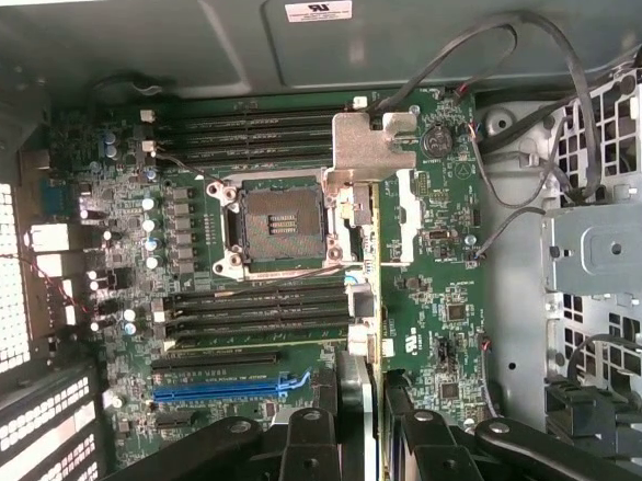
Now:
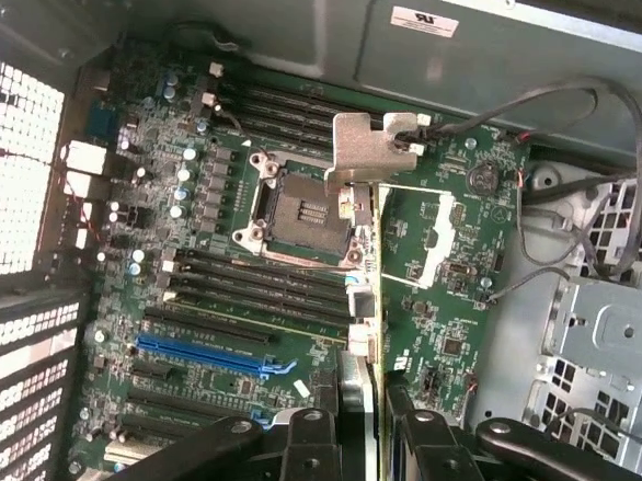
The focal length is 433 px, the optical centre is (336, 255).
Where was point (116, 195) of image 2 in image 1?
[91, 264]
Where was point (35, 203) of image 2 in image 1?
[14, 296]
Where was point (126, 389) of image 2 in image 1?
[157, 444]
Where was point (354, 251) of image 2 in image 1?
[333, 248]
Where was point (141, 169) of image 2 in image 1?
[107, 232]
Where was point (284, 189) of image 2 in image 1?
[248, 209]
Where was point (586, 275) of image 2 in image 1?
[564, 204]
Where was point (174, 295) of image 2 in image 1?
[174, 342]
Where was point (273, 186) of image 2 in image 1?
[237, 210]
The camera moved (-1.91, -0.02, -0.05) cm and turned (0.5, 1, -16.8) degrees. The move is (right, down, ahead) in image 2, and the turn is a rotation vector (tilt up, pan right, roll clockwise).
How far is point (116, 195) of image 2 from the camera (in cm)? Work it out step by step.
In image 1: (91, 264)
Lens distortion: small
With the camera's turn undone = (91, 264) rotated by (-0.5, -1, 16.8) degrees = (89, 195)
Parallax in x = 89 - 116 = -27 px
Pixels from centre = 89 - 336 = -247 px
Depth = (focal length × move right - pixels from centre × move ahead) / parallax = (433 × (-1.91) - (-247) × (-0.05)) / (-27) = (-827.03 - 12.35) / (-27) = -839.38 / (-27) = 31.1 cm
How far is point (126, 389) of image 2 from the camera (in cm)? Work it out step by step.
In image 1: (157, 444)
Lens distortion: small
With the camera's turn undone = (157, 444) rotated by (-0.5, -1, 16.8) degrees = (99, 388)
Parallax in x = 99 - 126 = -27 px
Pixels from centre = 99 - 336 = -237 px
Depth = (focal length × move right - pixels from centre × move ahead) / parallax = (433 × (-1.91) - (-237) × (-0.05)) / (-27) = (-827.03 - 11.85) / (-27) = -838.88 / (-27) = 31.1 cm
